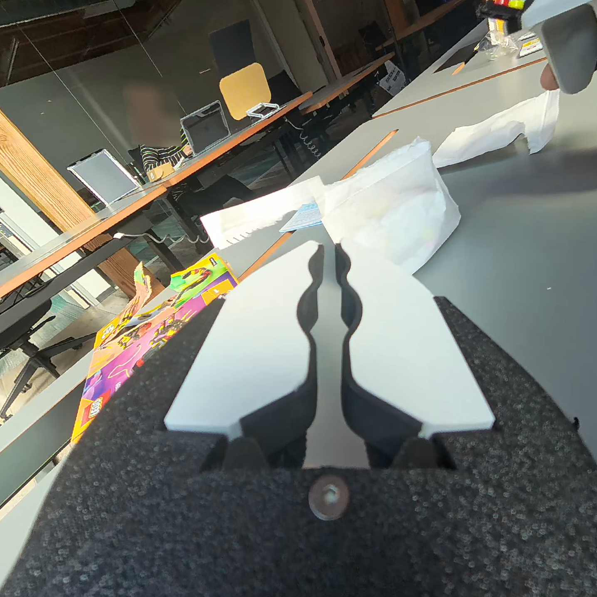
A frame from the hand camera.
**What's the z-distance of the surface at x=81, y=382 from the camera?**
416mm

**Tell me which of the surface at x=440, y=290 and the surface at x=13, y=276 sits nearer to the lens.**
The surface at x=440, y=290

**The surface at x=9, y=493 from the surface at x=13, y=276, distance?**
1349mm

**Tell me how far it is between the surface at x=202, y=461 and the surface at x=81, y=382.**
421mm

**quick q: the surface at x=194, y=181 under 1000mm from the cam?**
Nope

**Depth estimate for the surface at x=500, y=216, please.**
256mm

